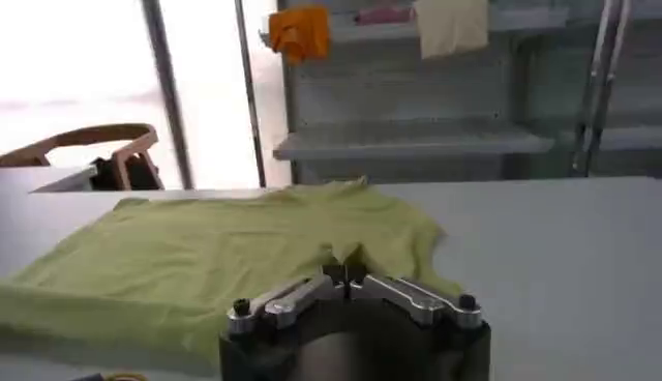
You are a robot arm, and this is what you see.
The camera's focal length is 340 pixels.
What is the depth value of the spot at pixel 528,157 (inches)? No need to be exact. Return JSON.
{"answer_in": 55}
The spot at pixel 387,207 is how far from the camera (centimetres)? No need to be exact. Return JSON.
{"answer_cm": 52}
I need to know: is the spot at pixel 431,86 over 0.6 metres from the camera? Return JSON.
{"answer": true}
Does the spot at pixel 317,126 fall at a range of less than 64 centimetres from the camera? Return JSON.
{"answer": false}
